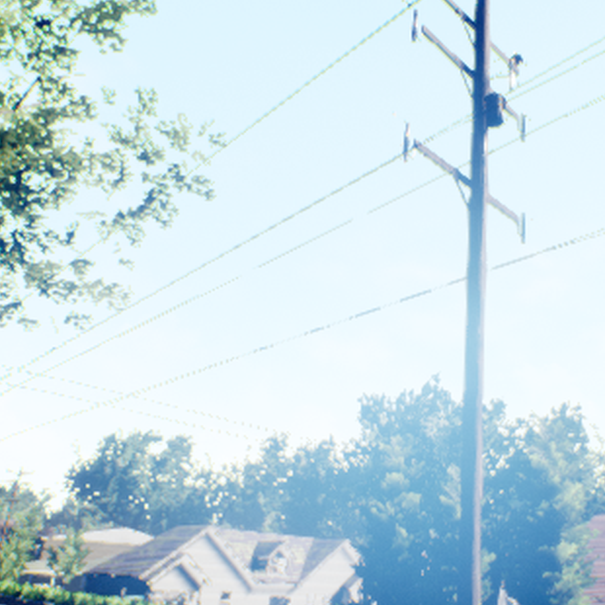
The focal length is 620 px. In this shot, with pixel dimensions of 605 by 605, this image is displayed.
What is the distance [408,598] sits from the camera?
26107 mm

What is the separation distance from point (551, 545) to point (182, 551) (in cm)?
3794

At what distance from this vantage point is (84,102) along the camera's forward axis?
17868mm

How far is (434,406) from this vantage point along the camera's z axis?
32059 mm

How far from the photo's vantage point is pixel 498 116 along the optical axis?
25.1ft

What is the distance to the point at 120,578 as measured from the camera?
5262 cm

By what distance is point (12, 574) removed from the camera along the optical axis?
76.1 metres

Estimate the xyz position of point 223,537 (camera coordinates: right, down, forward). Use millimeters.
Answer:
(-6207, 20385, 54080)

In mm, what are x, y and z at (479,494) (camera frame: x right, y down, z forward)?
(1824, 1979, 5994)

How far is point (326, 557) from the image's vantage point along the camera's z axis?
59.4 meters

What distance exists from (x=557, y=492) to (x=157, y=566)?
37.8 metres

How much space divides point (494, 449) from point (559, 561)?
42.1 ft

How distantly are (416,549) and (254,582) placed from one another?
32.2m

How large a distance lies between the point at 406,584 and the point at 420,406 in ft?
33.0

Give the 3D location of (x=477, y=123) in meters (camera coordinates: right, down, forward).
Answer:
(2.28, -2.23, 7.85)

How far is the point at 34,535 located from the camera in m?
78.8

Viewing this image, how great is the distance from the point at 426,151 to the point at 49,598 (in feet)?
195

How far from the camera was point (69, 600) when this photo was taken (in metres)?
53.0
